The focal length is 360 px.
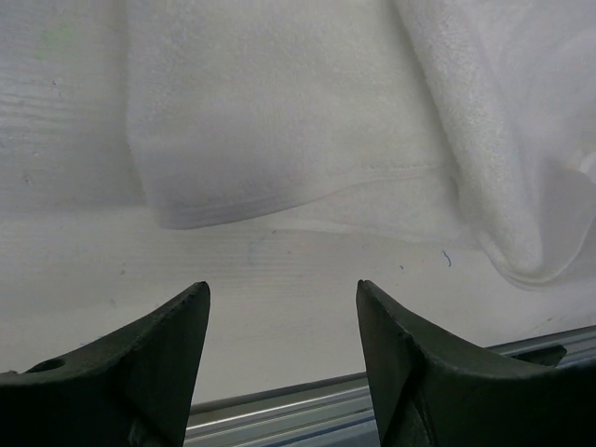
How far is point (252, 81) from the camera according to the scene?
164 millimetres

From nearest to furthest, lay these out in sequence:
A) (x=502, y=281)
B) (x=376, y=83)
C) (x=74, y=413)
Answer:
(x=74, y=413) → (x=376, y=83) → (x=502, y=281)

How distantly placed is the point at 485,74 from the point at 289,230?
0.419 ft

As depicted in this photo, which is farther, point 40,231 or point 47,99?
point 40,231

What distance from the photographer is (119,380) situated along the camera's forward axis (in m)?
0.073

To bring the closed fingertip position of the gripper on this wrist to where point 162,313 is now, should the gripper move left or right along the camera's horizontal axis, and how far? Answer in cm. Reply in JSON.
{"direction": "left", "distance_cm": 3.4}

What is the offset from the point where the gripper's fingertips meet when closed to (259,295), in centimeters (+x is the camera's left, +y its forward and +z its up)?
(2.1, 9.1, -2.1)

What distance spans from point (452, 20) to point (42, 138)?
0.559 feet

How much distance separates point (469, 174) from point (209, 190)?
13.4cm

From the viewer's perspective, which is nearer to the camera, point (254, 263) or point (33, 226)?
point (33, 226)

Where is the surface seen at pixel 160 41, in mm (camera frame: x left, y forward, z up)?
(57, 143, 74)

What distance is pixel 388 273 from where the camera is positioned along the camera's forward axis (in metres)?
0.277

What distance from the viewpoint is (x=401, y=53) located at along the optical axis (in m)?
0.183

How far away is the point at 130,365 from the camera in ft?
0.255

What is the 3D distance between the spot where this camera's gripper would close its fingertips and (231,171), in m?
0.070

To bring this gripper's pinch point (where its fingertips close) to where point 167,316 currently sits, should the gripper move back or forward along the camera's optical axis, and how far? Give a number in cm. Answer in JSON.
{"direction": "back", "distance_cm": 4.3}

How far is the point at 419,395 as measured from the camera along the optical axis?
7.6 centimetres

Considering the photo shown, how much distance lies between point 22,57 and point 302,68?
4.30 inches

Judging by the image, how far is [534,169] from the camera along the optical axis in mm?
270

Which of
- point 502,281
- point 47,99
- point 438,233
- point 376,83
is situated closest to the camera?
point 47,99

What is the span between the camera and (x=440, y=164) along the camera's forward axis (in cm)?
23.3

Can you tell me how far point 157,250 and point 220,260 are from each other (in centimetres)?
3.5

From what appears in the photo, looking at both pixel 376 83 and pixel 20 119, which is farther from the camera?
pixel 376 83

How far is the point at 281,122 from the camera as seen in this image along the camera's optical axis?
180 mm

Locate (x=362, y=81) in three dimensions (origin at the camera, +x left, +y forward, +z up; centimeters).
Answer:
(-3.0, 18.3, 7.3)

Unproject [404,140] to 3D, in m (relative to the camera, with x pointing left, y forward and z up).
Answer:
(-0.059, 0.212, 0.050)

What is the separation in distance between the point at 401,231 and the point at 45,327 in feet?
0.733
